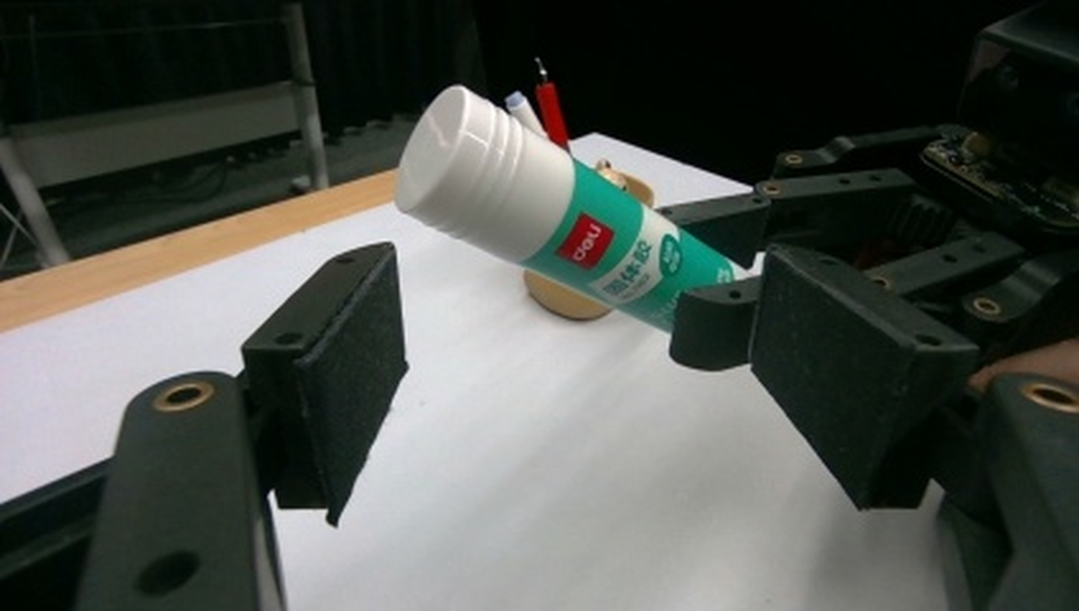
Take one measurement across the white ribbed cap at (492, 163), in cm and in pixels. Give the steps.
Real span ≈ 2.2 cm
Endpoints: (457, 235), (513, 123)
Span in the image = √((513 - 457)² + (235 - 123)²) = 125 px
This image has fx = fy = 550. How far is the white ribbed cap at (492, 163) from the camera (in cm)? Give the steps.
Depth = focal length · real span / span in the image = 550 · 2.2 / 125 = 9.7 cm
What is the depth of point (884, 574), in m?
0.237
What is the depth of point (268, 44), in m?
1.985
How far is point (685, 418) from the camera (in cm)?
30.7
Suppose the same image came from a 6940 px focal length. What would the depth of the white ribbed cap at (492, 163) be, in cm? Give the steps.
Depth = focal length · real span / span in the image = 6940 · 2.2 / 125 = 122.1 cm
